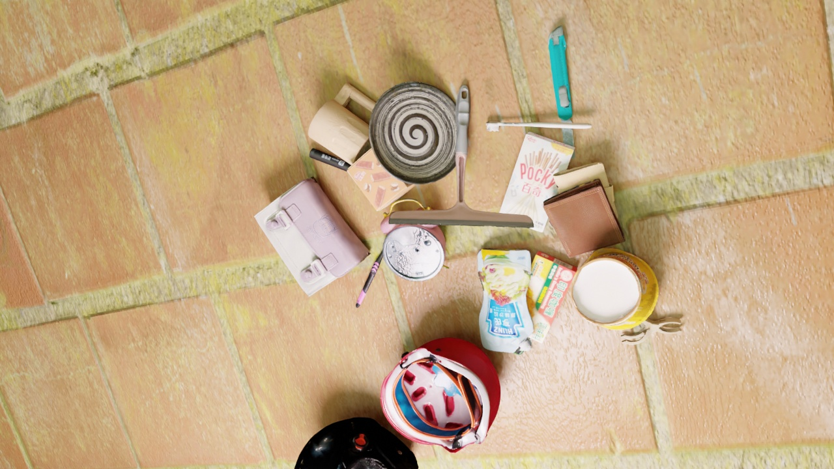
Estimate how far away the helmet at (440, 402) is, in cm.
114.1
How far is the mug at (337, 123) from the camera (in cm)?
110.5
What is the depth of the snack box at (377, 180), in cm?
108.9
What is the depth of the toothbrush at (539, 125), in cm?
100.9
